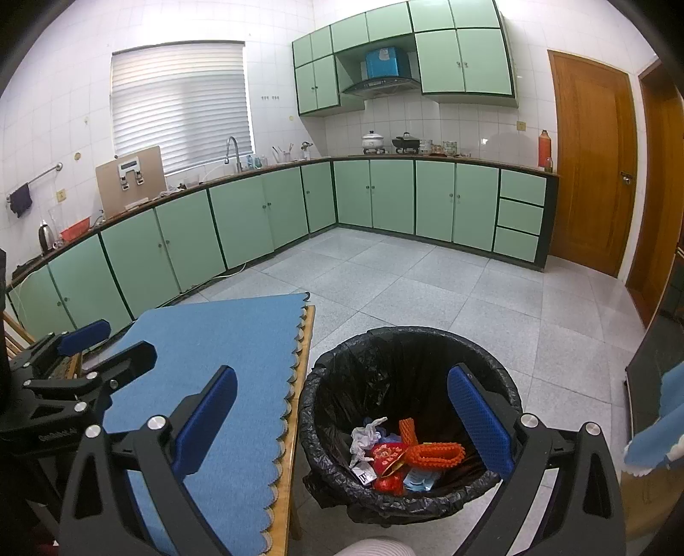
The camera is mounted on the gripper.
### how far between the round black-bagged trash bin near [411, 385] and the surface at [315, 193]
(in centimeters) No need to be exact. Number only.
227

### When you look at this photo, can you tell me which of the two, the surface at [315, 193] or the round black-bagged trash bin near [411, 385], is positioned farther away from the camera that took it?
surface at [315, 193]

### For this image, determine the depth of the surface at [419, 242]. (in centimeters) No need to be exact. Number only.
222

